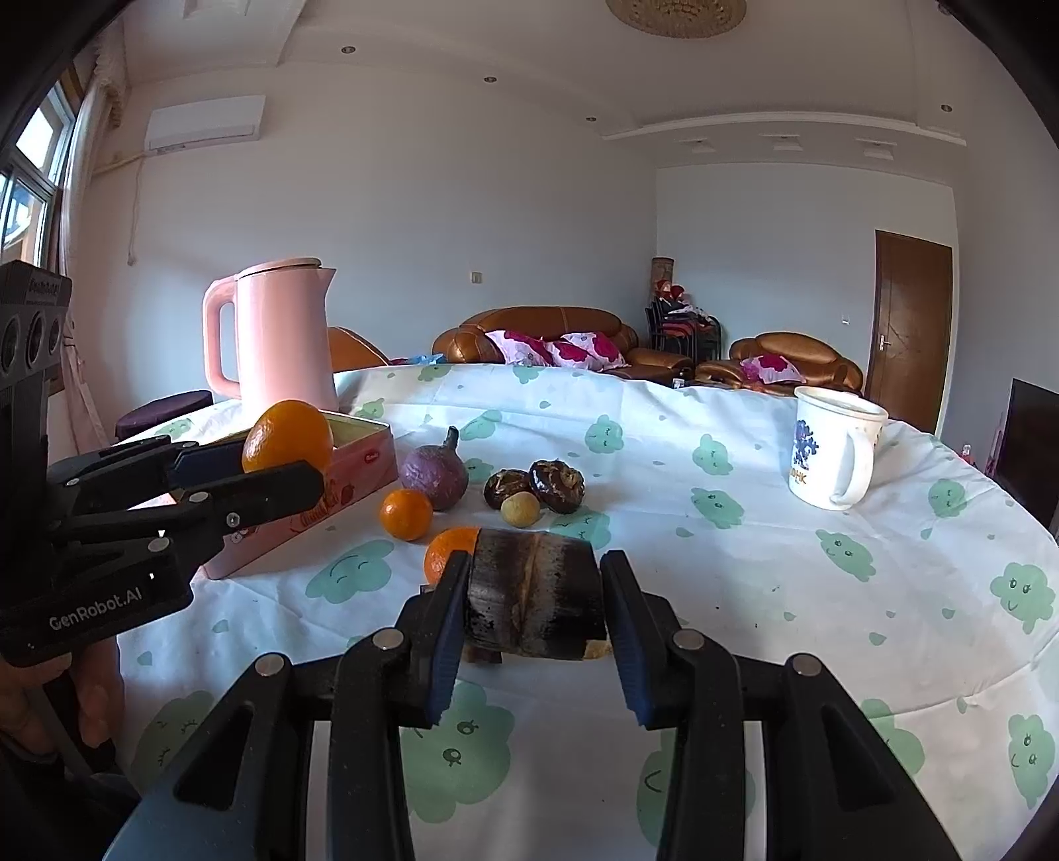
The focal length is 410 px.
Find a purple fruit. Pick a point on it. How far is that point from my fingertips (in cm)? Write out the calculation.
Where the fingertips would meet: pixel (538, 568), depth ≈ 12.9 cm
Purple fruit: pixel (435, 470), depth ≈ 28.3 cm
Ahead = object depth - fingertip depth = 28.3 - 12.9 = 15.4 cm
Right of the fingertips ≈ -7.1 cm
Down from the fingertips ≈ -2.6 cm
Straight-line distance = √(ahead² + right² + down²) = √(15.4² + (-7.1)² + (-2.6)²) = 17.2 cm
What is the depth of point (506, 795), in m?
0.105
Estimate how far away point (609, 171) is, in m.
3.467
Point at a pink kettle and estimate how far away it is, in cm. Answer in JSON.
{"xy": [281, 318], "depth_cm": 40.1}
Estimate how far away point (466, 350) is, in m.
2.617
